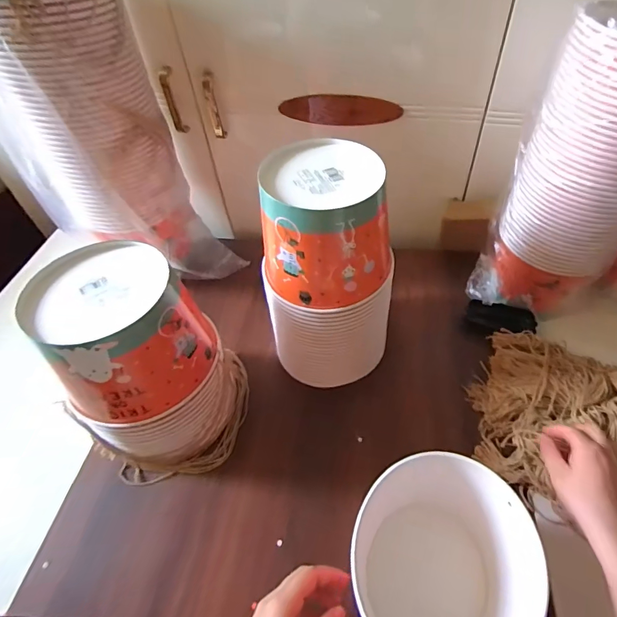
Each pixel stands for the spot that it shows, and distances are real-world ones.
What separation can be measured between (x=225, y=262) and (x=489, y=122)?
0.635 meters

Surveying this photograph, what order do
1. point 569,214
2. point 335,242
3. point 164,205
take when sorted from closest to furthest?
1. point 335,242
2. point 569,214
3. point 164,205

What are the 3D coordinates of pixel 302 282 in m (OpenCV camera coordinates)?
(-0.002, -0.032, 0.443)

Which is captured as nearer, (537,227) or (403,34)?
(537,227)

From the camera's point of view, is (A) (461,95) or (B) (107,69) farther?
(A) (461,95)

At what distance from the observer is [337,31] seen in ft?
2.635

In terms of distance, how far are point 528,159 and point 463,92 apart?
0.514m

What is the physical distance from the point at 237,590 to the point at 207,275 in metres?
0.469

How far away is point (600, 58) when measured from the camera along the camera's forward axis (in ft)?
1.085

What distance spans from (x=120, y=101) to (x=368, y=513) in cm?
59.5

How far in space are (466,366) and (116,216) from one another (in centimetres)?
57.1

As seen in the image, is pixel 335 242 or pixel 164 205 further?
pixel 164 205

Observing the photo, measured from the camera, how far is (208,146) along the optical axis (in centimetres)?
73.8

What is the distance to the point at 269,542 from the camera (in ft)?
1.624

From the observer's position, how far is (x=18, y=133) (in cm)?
58.1

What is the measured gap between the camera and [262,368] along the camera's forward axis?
24.71 inches

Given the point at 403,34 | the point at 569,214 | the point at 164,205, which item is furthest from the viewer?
the point at 403,34

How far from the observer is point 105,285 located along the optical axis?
444mm

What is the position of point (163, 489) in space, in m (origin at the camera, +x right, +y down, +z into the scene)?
(-0.162, 0.209, 0.530)

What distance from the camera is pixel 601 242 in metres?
0.478

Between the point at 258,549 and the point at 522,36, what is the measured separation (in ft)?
3.217

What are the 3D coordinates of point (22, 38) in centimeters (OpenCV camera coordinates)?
(-30.8, -30.1, 46.3)

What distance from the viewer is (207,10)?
2.069 feet
